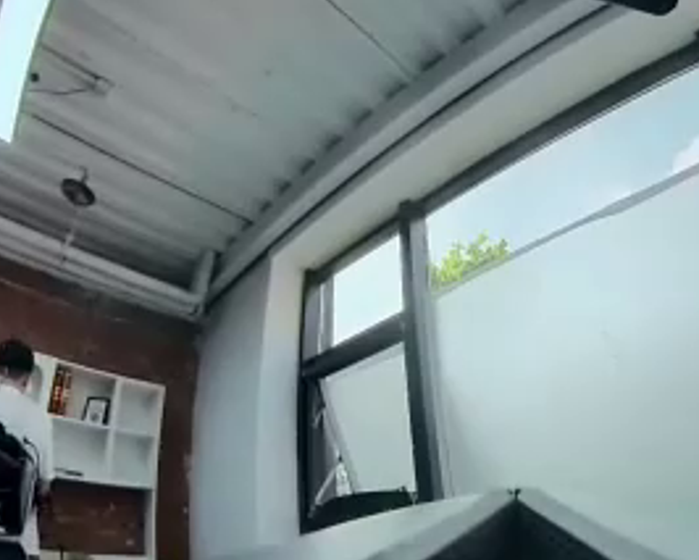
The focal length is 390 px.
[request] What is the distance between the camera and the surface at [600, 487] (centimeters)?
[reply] 97.6 centimeters
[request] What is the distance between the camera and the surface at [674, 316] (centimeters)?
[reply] 94.8 centimeters
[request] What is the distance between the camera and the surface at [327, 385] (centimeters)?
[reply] 240.8 centimeters
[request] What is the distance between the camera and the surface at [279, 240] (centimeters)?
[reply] 268.5 centimeters
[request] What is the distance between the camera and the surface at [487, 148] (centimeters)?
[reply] 180.5 centimeters
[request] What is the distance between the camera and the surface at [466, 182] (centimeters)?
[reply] 193.4 centimeters
